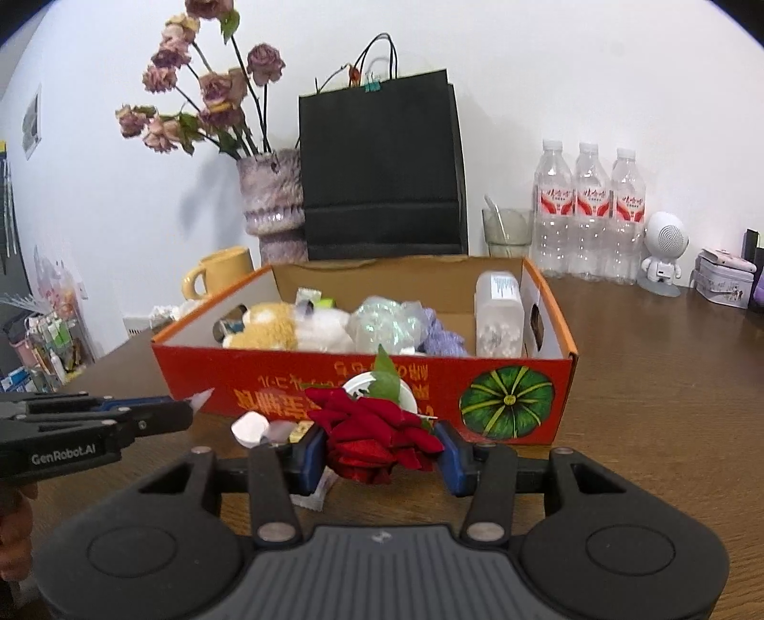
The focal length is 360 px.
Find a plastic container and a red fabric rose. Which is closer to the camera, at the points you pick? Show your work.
Plastic container: at (500, 315), depth ≈ 28.9 cm
Red fabric rose: at (372, 436), depth ≈ 11.8 cm
Comparison: 11.8 < 28.9
Closer: red fabric rose
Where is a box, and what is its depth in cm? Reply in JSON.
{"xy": [266, 382], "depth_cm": 24.2}
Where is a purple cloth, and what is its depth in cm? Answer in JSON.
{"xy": [441, 343], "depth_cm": 29.9}
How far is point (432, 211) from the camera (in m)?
0.480
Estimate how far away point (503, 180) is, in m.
0.526
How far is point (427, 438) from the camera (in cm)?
11.4
